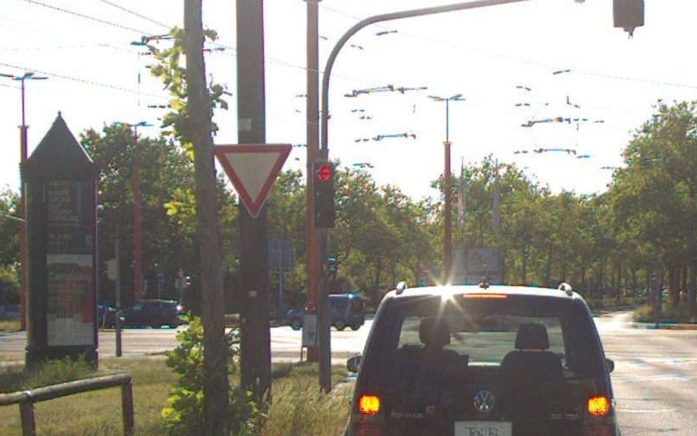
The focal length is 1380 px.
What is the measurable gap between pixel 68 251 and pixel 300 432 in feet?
59.5

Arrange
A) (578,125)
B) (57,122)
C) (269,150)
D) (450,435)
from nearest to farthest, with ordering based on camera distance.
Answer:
(450,435) → (269,150) → (57,122) → (578,125)

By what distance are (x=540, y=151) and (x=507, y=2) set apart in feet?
63.5

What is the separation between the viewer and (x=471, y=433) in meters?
7.96

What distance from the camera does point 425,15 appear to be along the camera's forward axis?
706 inches

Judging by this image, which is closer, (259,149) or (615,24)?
(259,149)

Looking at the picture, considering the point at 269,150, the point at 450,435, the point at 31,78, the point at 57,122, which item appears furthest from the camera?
the point at 31,78

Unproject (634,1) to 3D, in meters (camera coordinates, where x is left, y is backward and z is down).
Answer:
(-3.50, -16.79, -2.53)

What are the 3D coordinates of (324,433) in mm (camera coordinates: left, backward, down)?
(241, -14066, 2078)

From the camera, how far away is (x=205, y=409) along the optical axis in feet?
41.7

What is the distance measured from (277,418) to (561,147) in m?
23.5

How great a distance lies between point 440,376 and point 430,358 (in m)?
0.14

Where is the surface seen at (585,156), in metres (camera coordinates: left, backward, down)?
(-6.63, -38.46, -1.65)

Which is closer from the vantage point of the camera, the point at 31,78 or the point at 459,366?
the point at 459,366

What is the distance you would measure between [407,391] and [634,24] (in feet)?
32.4

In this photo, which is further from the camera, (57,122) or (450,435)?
(57,122)

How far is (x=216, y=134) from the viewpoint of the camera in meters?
12.8

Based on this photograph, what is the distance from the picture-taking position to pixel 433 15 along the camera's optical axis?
17.9m

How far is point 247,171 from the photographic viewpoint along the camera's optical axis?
14672 millimetres

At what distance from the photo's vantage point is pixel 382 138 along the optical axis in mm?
33341

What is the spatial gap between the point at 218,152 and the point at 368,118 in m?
26.8

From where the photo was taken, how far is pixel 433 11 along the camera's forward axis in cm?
1787

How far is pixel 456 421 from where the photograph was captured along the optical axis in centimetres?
793
